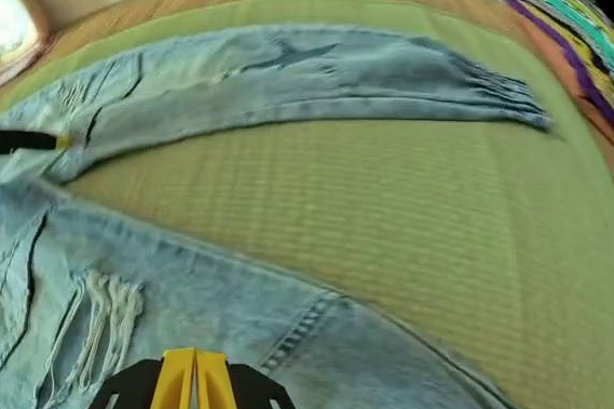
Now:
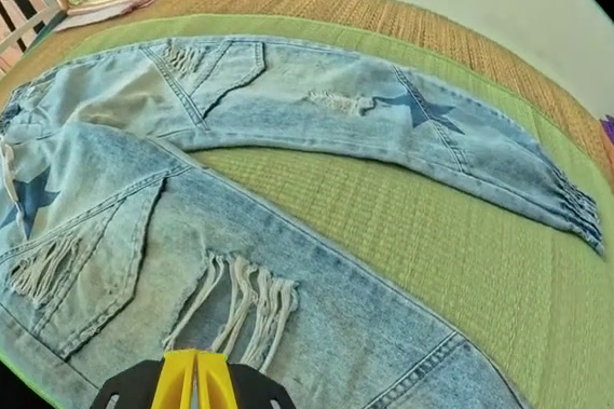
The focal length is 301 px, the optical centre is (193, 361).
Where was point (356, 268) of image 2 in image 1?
[199, 250]
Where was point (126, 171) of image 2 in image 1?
[18, 217]
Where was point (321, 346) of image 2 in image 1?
[169, 342]
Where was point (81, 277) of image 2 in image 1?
out of view
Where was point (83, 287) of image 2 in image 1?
out of view
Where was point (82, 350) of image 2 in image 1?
out of view
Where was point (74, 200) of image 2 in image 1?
out of view
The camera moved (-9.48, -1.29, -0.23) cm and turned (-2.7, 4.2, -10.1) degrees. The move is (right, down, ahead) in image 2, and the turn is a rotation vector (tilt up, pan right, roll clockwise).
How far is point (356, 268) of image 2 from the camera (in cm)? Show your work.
Same point in image 1: (199, 250)
Lens distortion: too large to triangulate
Depth by eye ≈ 16.1 cm
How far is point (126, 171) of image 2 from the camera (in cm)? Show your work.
Same point in image 1: (18, 217)
Lens distortion: too large to triangulate
Depth by eye ≈ 21.3 cm
